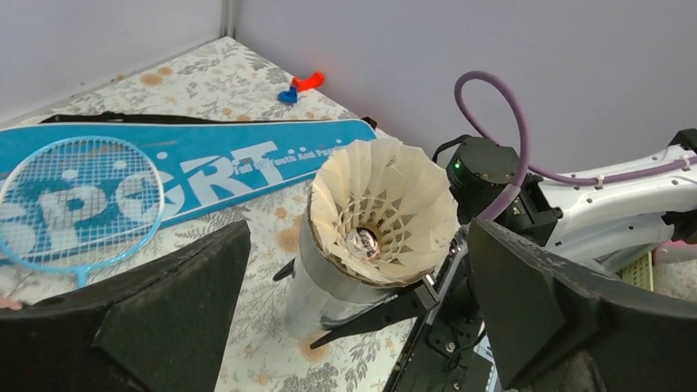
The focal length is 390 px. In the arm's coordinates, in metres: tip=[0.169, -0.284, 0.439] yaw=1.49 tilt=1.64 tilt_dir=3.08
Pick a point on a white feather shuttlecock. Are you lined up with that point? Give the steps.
White feather shuttlecock: pixel (385, 206)
Where the gripper would land if lowered straight down: (342, 260)
Error right in the picture ≈ 0.020 m
Error up in the picture ≈ 0.032 m
Picture right, in the arm's axes = (cos(yaw), sin(yaw)) = (cos(1.49), sin(1.49)) = (0.081, 0.997)
Picture up, in the arm's axes = (-sin(yaw), cos(yaw)) = (-0.997, 0.081)
Move = error right × picture right + error up × picture up = 0.020 × (0.081, 0.997) + 0.032 × (-0.997, 0.081) = (-0.030, 0.023) m
Target = tip + move = (0.169, -0.284) + (-0.030, 0.023) = (0.139, -0.261) m
Distance to move = √((-0.030)² + 0.023²) = 0.038 m
Lined up (within 0.02 m)? 0.038 ≥ 0.02, so no
